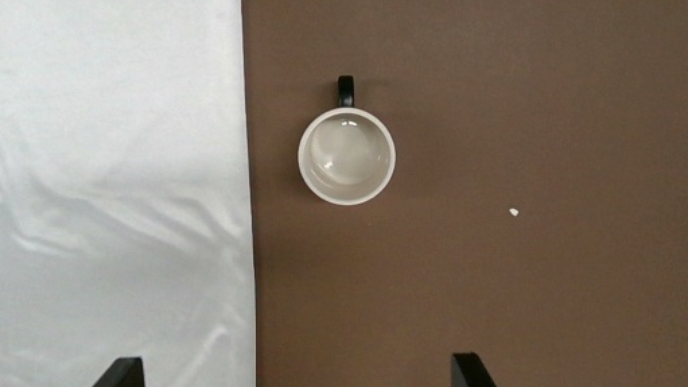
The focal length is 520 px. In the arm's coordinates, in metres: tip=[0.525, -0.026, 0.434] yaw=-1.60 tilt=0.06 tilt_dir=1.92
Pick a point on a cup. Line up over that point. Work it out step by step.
Cup: at (348, 157)
Going straight down, the gripper lands at: (343, 172)
Offset right in the image ≈ 0.005 m
Offset up in the image ≈ 0.018 m
Image right, in the arm's axes = (cos(yaw), sin(yaw)) = (cos(-1.60), sin(-1.60)) = (-0.029, -1.000)
Image up, in the arm's axes = (-sin(yaw), cos(yaw)) = (1.000, -0.029)
Move = offset right × image right + offset up × image up = 0.005 × (-0.029, -1.000) + 0.018 × (1.000, -0.029) = (0.018, -0.006) m
New position = tip + move = (0.525, -0.026) + (0.018, -0.006) = (0.543, -0.032) m
Length of the move = √(0.018² + (-0.006)²) = 0.019 m
Lined up before the move (within 0.02 m)? 0.019 < 0.02, so yes
